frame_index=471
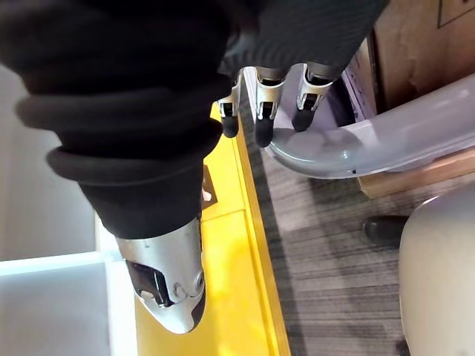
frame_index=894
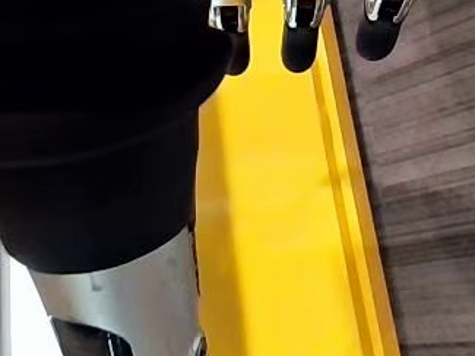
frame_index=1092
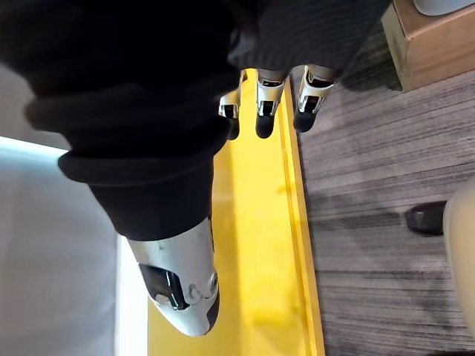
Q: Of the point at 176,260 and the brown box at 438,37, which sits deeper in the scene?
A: brown box at 438,37
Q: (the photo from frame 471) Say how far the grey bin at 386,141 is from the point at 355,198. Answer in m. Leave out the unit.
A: 0.496
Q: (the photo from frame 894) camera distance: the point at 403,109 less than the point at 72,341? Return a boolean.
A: false
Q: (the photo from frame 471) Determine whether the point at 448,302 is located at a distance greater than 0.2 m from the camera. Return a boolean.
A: false
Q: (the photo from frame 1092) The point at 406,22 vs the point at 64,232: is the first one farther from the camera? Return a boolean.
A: false
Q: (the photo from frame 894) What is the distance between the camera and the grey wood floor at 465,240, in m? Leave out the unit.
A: 0.571
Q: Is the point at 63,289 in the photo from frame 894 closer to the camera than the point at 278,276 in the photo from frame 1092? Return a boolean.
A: true
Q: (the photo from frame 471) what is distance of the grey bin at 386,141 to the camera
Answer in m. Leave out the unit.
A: 0.131
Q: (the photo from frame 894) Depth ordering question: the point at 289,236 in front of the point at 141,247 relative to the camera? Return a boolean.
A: false
